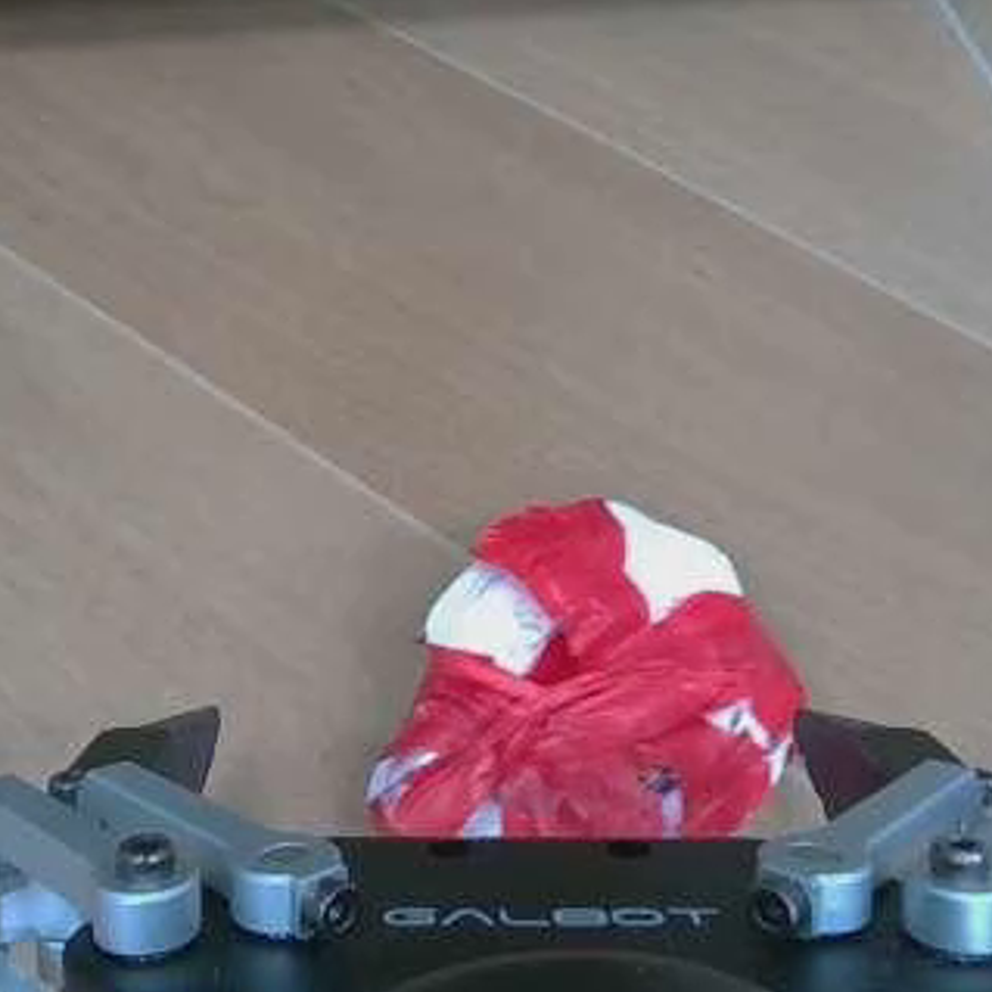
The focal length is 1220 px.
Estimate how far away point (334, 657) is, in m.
0.27
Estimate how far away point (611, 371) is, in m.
0.31
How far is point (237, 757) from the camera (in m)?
0.25
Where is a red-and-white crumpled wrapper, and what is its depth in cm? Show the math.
Pixel: (589, 688)
Opposite edges: (424, 668), (794, 668)
Apparent span = 794 - 424 = 370 px
True span ~ 7.4 cm
Distance from the camera = focal length * true span / apparent span = 1220 * 7.4 / 370 = 24.4 cm
